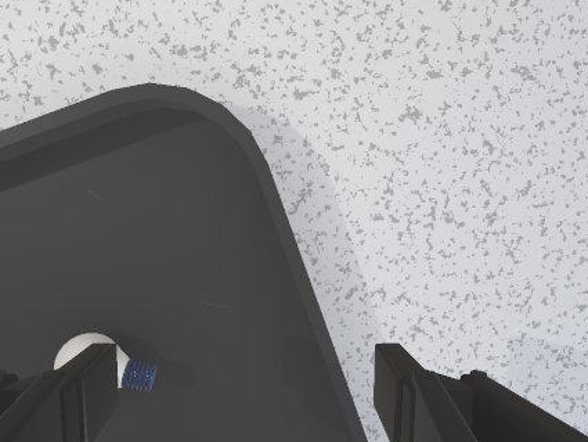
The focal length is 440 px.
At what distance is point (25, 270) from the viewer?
0.221 meters

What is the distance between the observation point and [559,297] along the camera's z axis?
25.3cm

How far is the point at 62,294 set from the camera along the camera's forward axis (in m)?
0.224

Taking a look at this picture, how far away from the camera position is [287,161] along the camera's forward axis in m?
0.230

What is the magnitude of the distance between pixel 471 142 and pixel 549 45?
62mm

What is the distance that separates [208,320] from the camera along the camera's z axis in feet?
0.765

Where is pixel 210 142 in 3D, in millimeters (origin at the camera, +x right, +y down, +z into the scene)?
(-42, -40, 222)

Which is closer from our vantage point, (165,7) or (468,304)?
(165,7)

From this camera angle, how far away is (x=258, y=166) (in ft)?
0.644

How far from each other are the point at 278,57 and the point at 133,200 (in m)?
0.102

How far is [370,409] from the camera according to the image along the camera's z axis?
0.825ft

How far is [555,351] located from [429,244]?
3.93 inches

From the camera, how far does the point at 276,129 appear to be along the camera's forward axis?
22.7 cm

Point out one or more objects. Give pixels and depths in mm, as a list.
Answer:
- tray [150,277]: 227 mm

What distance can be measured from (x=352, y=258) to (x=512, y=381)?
12.1 centimetres

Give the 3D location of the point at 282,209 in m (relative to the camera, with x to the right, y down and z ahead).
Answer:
(-0.005, -0.005, 0.200)
